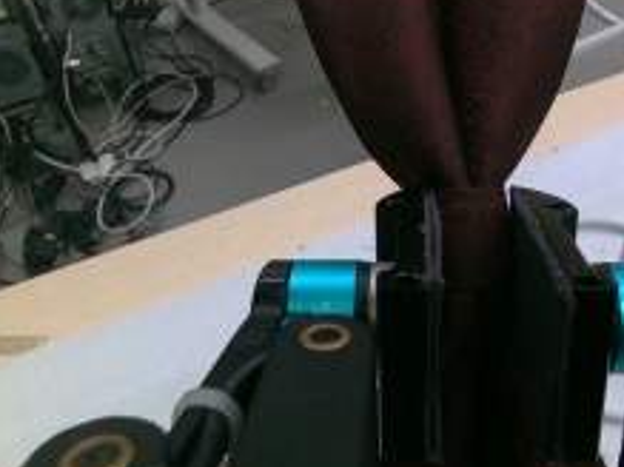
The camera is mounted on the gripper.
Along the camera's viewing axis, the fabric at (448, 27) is 4 in out.
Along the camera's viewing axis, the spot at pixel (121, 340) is 14 in out.
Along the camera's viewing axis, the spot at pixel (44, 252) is 52 in out.
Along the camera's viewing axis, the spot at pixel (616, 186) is 16 in out.
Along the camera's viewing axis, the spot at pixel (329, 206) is 17 in out.
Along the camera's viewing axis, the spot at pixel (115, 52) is 62 in out.
